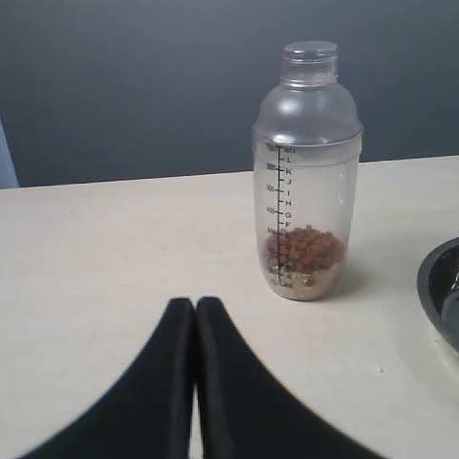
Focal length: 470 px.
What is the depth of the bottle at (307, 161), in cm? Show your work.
Real size ≈ 22.3 cm
Endpoints: (307, 42), (307, 300)
Size in pixels = 300 - 42 = 258 px
Distance from the camera = focal length · real size / size in pixels = 470 · 22.3 / 258 = 40.6 cm
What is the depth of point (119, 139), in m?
1.02
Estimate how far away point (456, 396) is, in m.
0.34
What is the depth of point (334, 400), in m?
0.34
